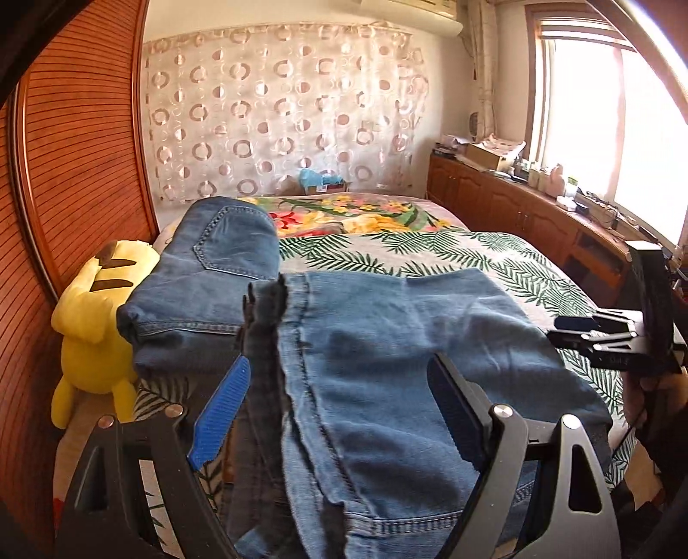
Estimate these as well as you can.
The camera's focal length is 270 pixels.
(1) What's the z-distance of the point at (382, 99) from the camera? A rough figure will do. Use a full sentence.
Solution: The point at (382, 99) sits 1659 millimeters from the camera.
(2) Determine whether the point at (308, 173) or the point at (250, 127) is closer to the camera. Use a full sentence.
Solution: Measured from the camera, the closer of the point at (308, 173) and the point at (250, 127) is the point at (250, 127).
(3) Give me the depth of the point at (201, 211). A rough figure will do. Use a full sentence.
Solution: The image puts the point at (201, 211) at a depth of 331 millimeters.
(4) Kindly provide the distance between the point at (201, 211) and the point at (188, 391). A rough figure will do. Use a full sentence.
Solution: Measured point to point, the point at (201, 211) and the point at (188, 391) are 249 millimeters apart.
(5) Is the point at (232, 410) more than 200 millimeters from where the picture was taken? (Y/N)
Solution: N
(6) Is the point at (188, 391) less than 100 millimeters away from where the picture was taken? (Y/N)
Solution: N
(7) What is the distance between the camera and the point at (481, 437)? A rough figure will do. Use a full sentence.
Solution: The range from the camera to the point at (481, 437) is 60 millimeters.
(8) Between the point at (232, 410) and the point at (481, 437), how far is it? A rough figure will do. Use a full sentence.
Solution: Between the point at (481, 437) and the point at (232, 410), the distance is 87 millimeters.
